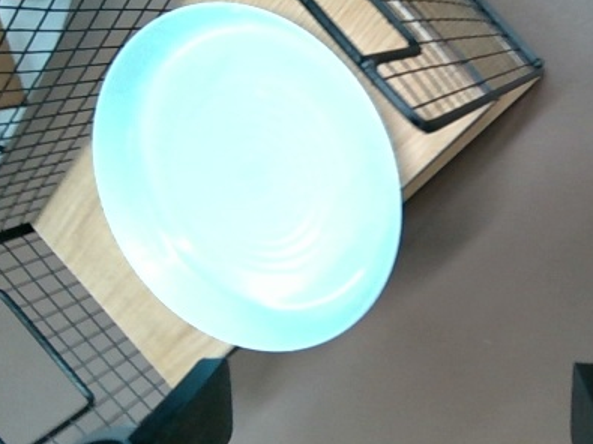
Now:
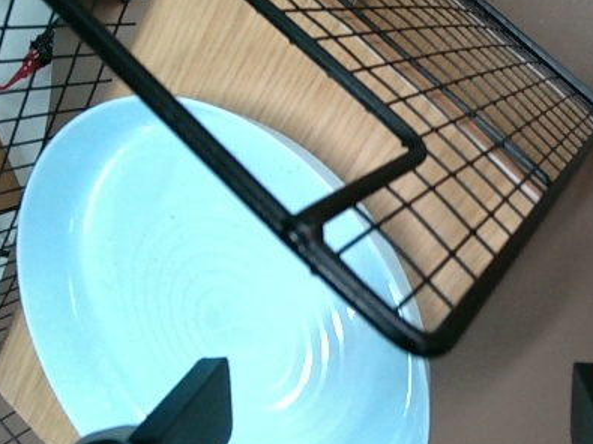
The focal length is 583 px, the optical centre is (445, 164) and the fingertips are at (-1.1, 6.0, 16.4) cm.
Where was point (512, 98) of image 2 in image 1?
[472, 39]
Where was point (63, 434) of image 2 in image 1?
[96, 270]
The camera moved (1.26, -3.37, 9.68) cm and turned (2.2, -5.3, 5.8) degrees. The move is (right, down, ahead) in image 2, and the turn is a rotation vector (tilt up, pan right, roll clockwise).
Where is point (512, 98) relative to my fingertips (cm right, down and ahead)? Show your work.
Match in image 1: (472, 39)
Lens distortion: small
Without the rotation = (472, 39) rotated by (-2.2, 5.3, -5.8) degrees = (514, 57)
Shift in y = 57 - 98 = -41 px
Pixels from centre = 57 - 164 = -107 px
Depth = (focal length * move down - pixels from centre * move ahead) / shift = (583 * (-3.37) - (-107) * 9.68) / (-41) = (-1964.71 - (-1035.76)) / (-41) = -928.95 / (-41) = 22.7 cm
Right of the camera = (x - centre x) * depth / focal length = (512 - 445) * 22.7 / 583 = 2.6 cm
Down from the camera = (y - centre y) * depth / focal length = (98 - 164) * 22.7 / 583 = -2.6 cm
Offset = (right, down, depth) - fingertips = (2.6, -2.6, 22.7) - (-1.1, 6.0, 16.4) = (3.7, -8.6, 6.3) cm
Between the fingers? no
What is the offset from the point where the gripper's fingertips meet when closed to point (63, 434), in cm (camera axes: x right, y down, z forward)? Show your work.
Match in image 1: (96, 270)
Lens distortion: small
Without the rotation = (96, 270) rotated by (-2.2, 5.3, -5.8) degrees = (176, 318)
Shift in y = 318 - 434 = -116 px
Pixels from centre = 318 - 164 = 154 px
Depth = (focal length * move down - pixels from centre * move ahead) / shift = (583 * (-3.37) - 154 * 9.68) / (-116) = (-1964.71 - 1490.72) / (-116) = -3455.43 / (-116) = 29.8 cm
Right of the camera ~ -19.8 cm
Down from the camera ~ 14.0 cm
Offset = (right, down, depth) - fingertips = (-19.8, 14.0, 29.8) - (-1.1, 6.0, 16.4) = (-18.7, 8.0, 13.4) cm
Between the fingers? no
